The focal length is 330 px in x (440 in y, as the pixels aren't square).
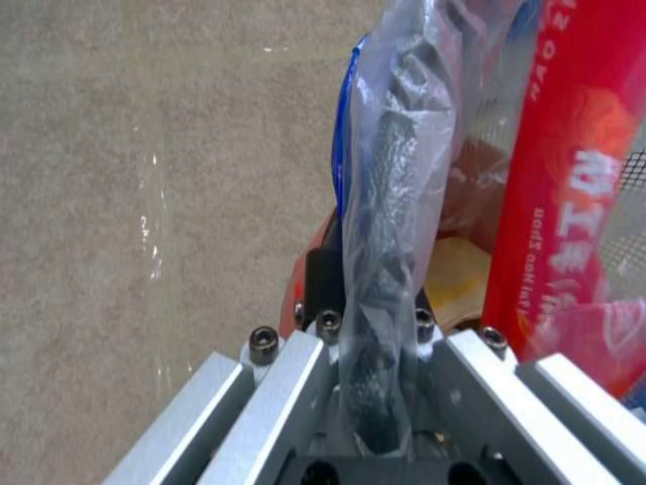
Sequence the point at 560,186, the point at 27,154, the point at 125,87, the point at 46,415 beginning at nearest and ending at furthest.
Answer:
the point at 560,186
the point at 46,415
the point at 27,154
the point at 125,87

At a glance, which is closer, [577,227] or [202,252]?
[577,227]

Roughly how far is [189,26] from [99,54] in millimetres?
153

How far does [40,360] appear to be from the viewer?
0.371 m

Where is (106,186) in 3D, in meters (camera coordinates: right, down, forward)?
(-0.303, -0.057, 0.457)

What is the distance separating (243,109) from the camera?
0.558 m

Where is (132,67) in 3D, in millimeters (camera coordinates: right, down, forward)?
(-313, -212, 535)

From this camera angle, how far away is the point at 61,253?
41.4cm

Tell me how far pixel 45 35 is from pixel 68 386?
1.398ft

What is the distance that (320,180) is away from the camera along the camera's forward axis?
542 millimetres

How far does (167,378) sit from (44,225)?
0.726ft

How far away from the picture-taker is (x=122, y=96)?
513 millimetres

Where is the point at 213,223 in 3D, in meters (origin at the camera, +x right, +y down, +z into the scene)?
(-0.158, -0.018, 0.475)

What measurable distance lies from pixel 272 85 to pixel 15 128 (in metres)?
0.376

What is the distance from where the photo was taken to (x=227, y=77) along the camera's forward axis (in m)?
0.575

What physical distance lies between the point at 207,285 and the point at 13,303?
21.7 centimetres

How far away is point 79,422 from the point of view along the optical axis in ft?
1.185

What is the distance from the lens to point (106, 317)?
402mm

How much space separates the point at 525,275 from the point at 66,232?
1.669 feet

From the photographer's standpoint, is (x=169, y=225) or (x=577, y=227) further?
(x=169, y=225)

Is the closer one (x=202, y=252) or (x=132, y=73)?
(x=202, y=252)

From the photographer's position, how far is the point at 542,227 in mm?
124

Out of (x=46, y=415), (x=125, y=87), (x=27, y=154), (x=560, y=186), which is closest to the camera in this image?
(x=560, y=186)
